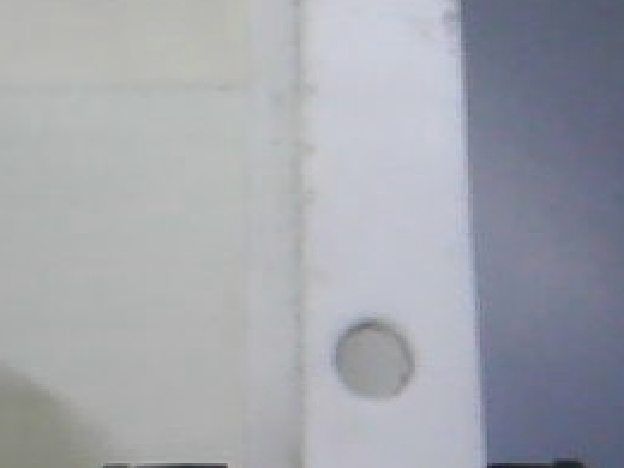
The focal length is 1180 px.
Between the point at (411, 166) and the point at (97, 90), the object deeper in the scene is the point at (97, 90).
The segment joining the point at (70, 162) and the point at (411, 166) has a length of 25.8 cm.
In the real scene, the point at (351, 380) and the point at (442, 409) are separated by 0.7 cm, point to point.
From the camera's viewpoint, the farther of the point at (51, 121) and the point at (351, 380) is the point at (51, 121).
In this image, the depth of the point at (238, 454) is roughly 31.1 cm.
